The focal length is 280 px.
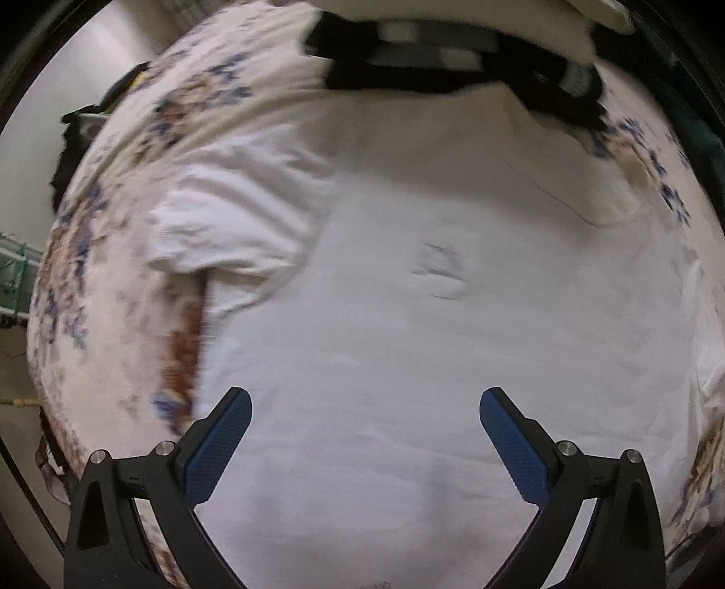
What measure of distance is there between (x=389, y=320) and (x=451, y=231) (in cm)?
8.1

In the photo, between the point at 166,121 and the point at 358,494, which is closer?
the point at 358,494

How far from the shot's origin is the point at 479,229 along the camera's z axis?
19.2 cm

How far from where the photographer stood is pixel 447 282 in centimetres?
19.1

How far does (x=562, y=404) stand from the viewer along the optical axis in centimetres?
16.1

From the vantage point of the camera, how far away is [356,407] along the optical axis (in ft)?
0.590

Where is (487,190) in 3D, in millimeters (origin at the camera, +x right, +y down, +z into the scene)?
(97, -88, 195)

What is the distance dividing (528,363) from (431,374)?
0.241ft

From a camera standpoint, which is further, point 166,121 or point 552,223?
point 166,121

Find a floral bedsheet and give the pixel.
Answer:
[91, 271]

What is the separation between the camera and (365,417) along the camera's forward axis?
17.8 centimetres

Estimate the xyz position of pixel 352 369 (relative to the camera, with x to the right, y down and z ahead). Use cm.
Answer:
(-1.0, 4.7, 18.6)

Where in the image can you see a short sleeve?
[226,226]

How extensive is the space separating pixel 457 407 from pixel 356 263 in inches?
4.97

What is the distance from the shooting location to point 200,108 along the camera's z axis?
271mm

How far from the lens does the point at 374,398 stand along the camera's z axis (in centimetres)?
18.0

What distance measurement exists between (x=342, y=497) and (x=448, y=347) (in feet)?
0.481

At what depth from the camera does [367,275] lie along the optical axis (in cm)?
19.9

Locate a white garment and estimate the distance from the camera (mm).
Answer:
[408,317], 189 mm

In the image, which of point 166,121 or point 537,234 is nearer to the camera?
point 537,234
